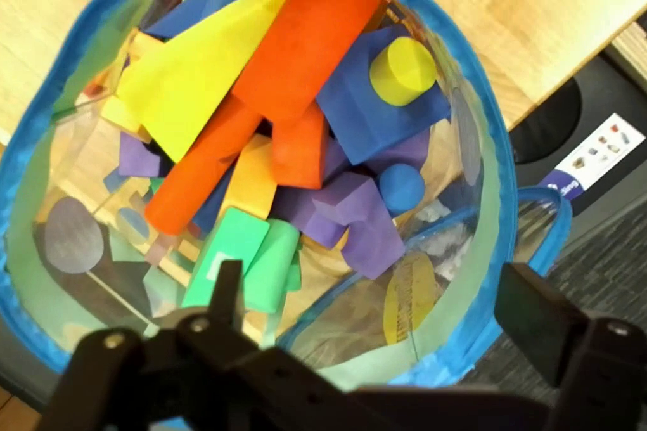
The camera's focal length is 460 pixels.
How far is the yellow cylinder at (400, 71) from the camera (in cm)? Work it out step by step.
True span ≈ 3.5 cm
Endpoints: (382, 50), (421, 94)
Span in the image = √((421 - 382)² + (94 - 50)²) = 59 px
Distance = focal length · true span / span in the image = 460 · 3.5 / 59 = 27.3 cm
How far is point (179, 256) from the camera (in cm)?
42.0
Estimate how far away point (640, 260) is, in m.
1.510
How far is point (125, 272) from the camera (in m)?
0.414
